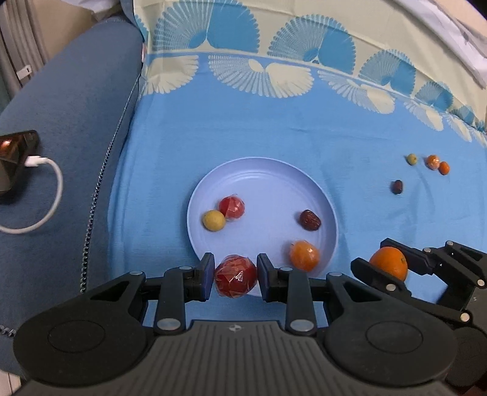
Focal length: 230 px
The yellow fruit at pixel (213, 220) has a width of 3 cm.
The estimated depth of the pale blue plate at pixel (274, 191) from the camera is 33 cm.
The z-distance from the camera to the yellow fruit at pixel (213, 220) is 28 cm.
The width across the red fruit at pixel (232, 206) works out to 3 cm.
